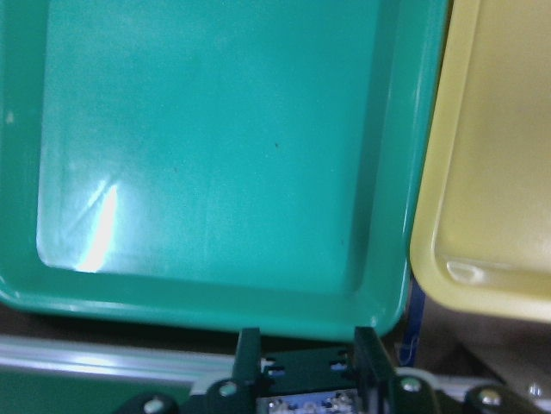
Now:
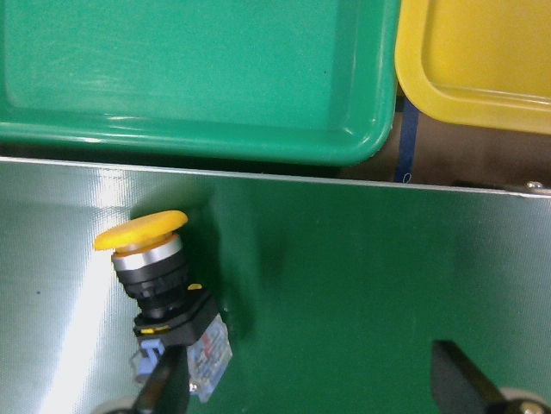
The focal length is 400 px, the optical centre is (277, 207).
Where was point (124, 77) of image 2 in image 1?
[151, 240]
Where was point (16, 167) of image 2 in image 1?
[53, 371]
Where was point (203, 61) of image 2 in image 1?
[227, 229]
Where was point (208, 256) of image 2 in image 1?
out of view
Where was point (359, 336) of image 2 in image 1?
out of view
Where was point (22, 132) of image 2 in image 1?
[53, 302]
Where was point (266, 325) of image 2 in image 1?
out of view
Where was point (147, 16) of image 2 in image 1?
[176, 187]
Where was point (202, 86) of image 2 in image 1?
[225, 252]
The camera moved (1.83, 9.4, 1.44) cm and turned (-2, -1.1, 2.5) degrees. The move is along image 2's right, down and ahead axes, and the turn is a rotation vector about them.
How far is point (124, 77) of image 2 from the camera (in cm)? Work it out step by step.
Same point in image 1: (151, 240)
Lens distortion: small
Without the rotation = (151, 240) rotated by (2, 1.1, -2.5) degrees = (161, 231)
Disparity in y = 231 - 77 = 154 px
Pixels from centre = 231 - 207 = 24 px
Depth = (focal length · move down - pixels from centre · move ahead) / disparity = (400 · 9.4 - 24 · 1.44) / 154 = (3760 - 34.56) / 154 = 3725.44 / 154 = 24.2 cm
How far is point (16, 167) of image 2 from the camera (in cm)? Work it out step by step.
Same point in image 1: (53, 371)
Lens distortion: small
Without the rotation = (53, 371) rotated by (2, 1.1, -2.5) degrees = (73, 363)
Disparity in y = 363 - 167 = 196 px
Pixels from centre = 363 - 207 = 156 px
Depth = (focal length · move down - pixels from centre · move ahead) / disparity = (400 · 9.4 - 156 · 1.44) / 196 = (3760 - 224.64) / 196 = 3535.36 / 196 = 18.0 cm
